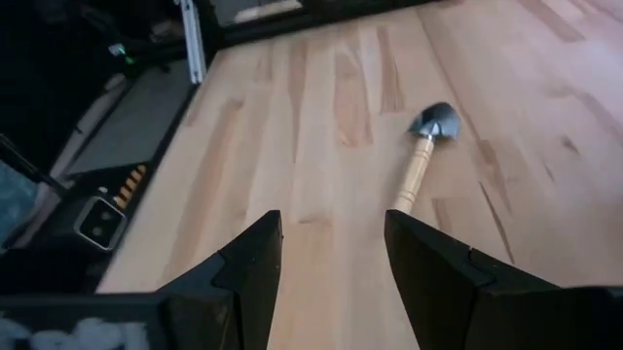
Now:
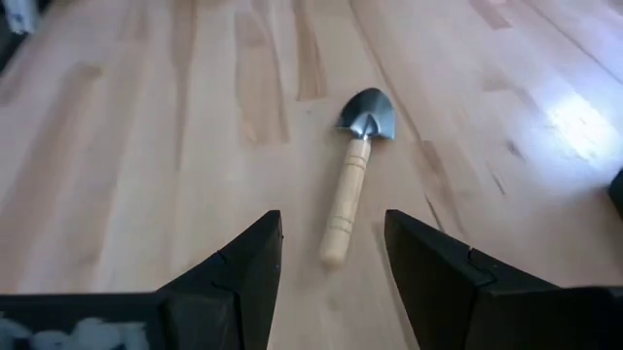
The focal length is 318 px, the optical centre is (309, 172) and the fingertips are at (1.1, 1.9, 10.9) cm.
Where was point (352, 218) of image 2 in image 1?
[415, 192]
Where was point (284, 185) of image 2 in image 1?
[366, 173]
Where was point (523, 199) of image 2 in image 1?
[572, 186]
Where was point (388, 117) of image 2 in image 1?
[451, 123]
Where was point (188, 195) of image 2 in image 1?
[300, 181]
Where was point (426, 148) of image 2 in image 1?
[484, 145]
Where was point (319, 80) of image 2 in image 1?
[398, 99]
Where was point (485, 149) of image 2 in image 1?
[539, 145]
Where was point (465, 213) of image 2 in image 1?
[514, 194]
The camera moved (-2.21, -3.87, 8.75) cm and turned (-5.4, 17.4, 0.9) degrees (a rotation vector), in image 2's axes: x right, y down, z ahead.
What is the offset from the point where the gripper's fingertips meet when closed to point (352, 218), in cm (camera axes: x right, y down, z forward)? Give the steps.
Match in image 1: (415, 192)
Lens distortion: small
Without the rotation = (415, 192) rotated by (5.4, -17.4, -0.9) degrees = (315, 161)
Parallax in y = 161 - 218 = -57 px
Pixels from centre = 161 - 172 = -11 px
Depth = (focal length * move down - pixels from centre * move ahead) / parallax = (318 * (-3.87) - (-11) * 8.75) / (-57) = (-1230.66 - (-96.25)) / (-57) = -1134.41 / (-57) = 19.9 cm
Right of the camera = (x - centre x) * depth / focal length = (352 - 309) * 19.9 / 318 = 2.7 cm
Down from the camera = (y - centre y) * depth / focal length = (218 - 172) * 19.9 / 318 = 2.9 cm
Offset = (right, down, depth) - fingertips = (2.7, 2.9, 19.9) - (1.1, 1.9, 10.9) = (1.6, 1.0, 9.0) cm
Would closing now pinch that exact spot? no
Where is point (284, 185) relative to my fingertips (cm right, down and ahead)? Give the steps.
Match in image 1: (366, 173)
Lens distortion: small
Without the rotation = (366, 173) rotated by (5.4, -17.4, -0.9) degrees = (268, 143)
Parallax in y = 143 - 185 = -42 px
Pixels from centre = 143 - 172 = -29 px
Depth = (focal length * move down - pixels from centre * move ahead) / parallax = (318 * (-3.87) - (-29) * 8.75) / (-42) = (-1230.66 - (-253.75)) / (-42) = -976.91 / (-42) = 23.3 cm
Right of the camera = (x - centre x) * depth / focal length = (284 - 309) * 23.3 / 318 = -1.8 cm
Down from the camera = (y - centre y) * depth / focal length = (185 - 172) * 23.3 / 318 = 1.0 cm
Offset = (right, down, depth) - fingertips = (-1.8, 1.0, 23.3) - (1.1, 1.9, 10.9) = (-2.9, -0.9, 12.4) cm
Would closing now pinch that exact spot? no
